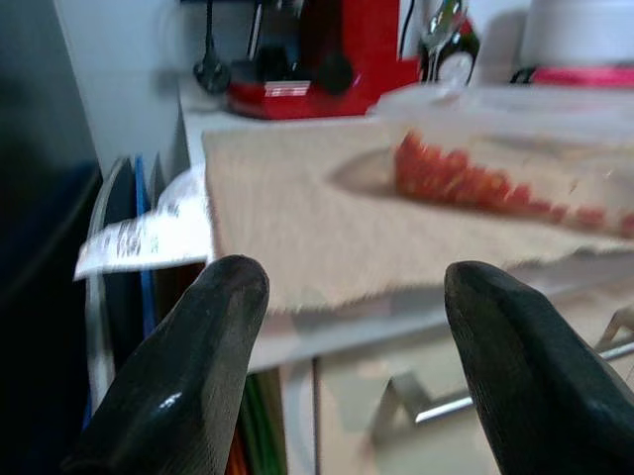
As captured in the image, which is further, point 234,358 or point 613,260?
point 613,260

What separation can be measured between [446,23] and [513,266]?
57.8 centimetres

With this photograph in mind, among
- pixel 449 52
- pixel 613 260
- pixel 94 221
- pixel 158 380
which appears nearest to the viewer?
pixel 158 380

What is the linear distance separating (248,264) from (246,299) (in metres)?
0.01

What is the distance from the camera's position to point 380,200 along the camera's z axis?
0.25 meters

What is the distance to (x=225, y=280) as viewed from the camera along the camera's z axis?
0.08 meters

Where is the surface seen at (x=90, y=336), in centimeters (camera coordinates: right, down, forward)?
(-14.6, 6.4, 25.4)

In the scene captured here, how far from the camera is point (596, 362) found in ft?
0.20

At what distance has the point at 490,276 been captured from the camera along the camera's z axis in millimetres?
86

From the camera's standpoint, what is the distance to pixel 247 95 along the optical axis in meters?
0.52

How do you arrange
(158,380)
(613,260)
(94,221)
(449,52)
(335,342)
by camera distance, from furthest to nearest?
(449,52), (94,221), (613,260), (335,342), (158,380)

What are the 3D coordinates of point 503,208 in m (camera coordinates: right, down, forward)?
(0.106, -0.016, 0.232)

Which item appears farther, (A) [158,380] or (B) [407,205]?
(B) [407,205]

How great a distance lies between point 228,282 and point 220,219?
0.15 metres

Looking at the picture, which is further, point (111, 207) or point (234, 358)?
point (111, 207)

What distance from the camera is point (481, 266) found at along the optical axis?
0.09m

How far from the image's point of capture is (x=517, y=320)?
0.227 feet

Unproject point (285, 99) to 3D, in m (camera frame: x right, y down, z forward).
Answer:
(-0.044, -0.172, 0.505)

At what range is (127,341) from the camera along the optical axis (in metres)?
0.27

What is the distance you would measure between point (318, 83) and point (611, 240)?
1.220 ft

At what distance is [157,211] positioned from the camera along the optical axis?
22.9 centimetres

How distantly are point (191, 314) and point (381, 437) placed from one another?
22.4 centimetres

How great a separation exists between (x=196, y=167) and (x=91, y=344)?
148 mm
